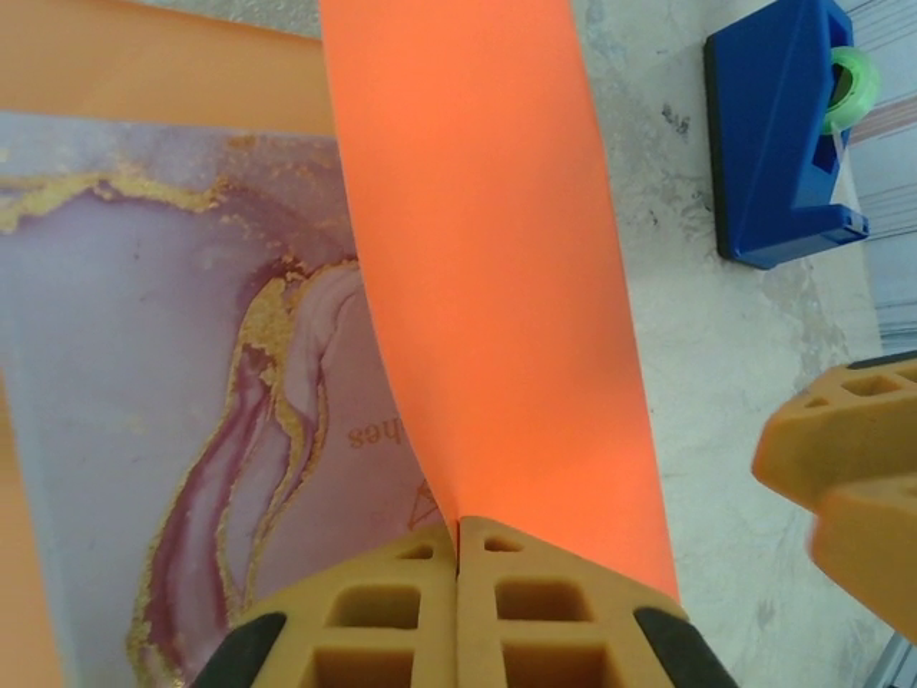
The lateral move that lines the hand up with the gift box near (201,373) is 7.3cm left.
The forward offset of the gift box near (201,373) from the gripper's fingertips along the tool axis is 6.8cm.
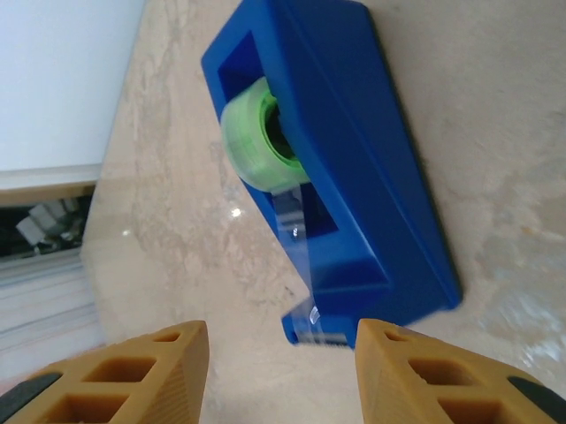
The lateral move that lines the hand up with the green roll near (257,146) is 1.0cm left.
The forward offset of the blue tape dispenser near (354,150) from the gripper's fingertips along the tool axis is 6.5cm.
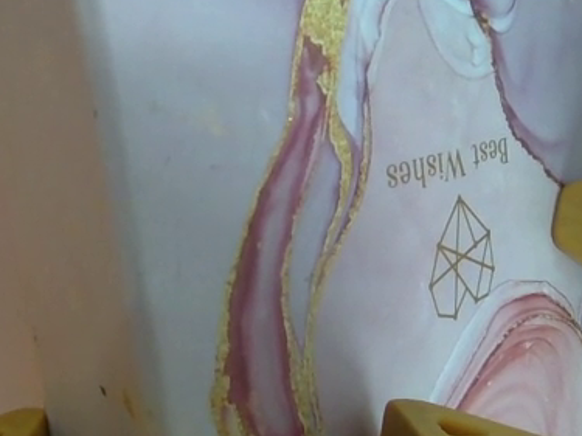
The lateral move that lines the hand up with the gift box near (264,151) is 0.6cm right.
